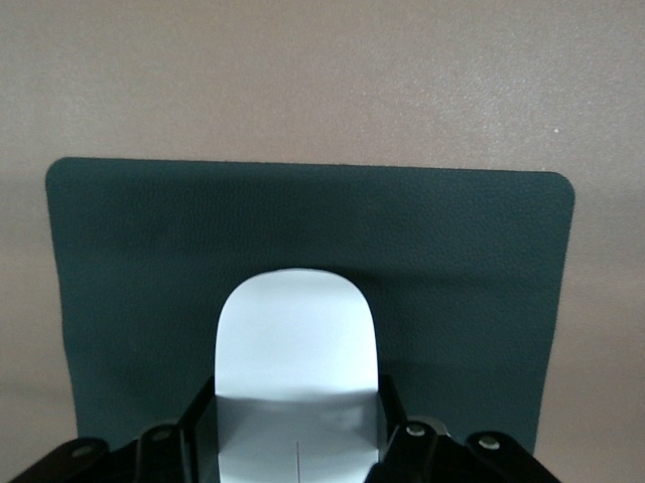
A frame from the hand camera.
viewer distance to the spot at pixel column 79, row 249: 15.9 centimetres
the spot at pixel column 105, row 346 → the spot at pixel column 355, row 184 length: 12.8 centimetres
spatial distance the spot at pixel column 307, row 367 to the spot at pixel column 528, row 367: 9.7 centimetres
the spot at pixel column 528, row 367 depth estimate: 16.4 centimetres
